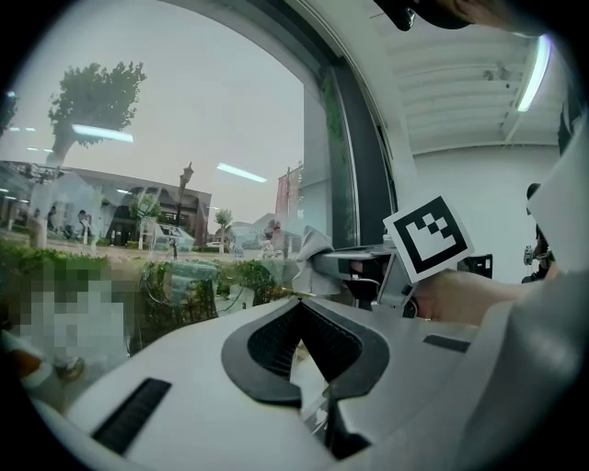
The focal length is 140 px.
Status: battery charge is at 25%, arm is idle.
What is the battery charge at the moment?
The battery charge is 25%.

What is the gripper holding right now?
I can't see anything held between the gripper's jaws.

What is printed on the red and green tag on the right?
The tag is black and white, not red and green, and it has a blocky square pattern.

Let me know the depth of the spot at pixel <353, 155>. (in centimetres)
53.0

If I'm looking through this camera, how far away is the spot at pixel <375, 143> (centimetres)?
47.9

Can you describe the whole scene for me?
This is a round, wide-angle view from a gripper beside a large window, with trees, bushes and buildings outside. Ceiling lights are reflected in the glass, and a white-walled room is visible on the right. Part of the left side is blurred out with large pixels.

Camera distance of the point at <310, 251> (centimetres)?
18.2

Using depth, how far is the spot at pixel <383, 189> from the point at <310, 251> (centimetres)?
45.4

